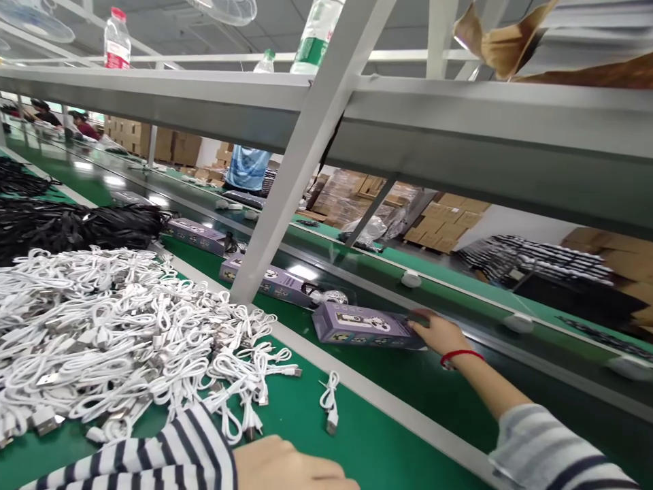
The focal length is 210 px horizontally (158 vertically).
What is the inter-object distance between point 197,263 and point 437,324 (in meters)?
0.63

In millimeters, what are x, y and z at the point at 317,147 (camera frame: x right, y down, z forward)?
(-14, -169, 283)

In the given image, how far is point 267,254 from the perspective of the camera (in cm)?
35.0

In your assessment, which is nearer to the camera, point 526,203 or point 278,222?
point 278,222

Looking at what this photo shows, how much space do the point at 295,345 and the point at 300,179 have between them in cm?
36.5

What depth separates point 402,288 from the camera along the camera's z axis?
2.993 feet

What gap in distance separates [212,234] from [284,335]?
16.60 inches

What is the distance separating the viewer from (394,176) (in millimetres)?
1018

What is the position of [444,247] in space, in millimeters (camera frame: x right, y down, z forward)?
(2626, 67, 5580)

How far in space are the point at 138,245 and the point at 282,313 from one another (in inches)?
16.41

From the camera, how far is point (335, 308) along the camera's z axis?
17.34 inches

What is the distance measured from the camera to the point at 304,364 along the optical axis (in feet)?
1.11

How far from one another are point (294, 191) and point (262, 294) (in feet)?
1.09

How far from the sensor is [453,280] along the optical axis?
1.19 m

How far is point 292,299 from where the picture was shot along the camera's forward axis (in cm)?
48.0

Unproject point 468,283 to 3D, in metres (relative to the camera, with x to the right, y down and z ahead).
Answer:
(0.690, 0.256, 1.236)

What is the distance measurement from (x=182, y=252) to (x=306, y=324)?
0.47 meters

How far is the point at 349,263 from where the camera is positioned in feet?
3.93

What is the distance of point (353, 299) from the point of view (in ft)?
1.73
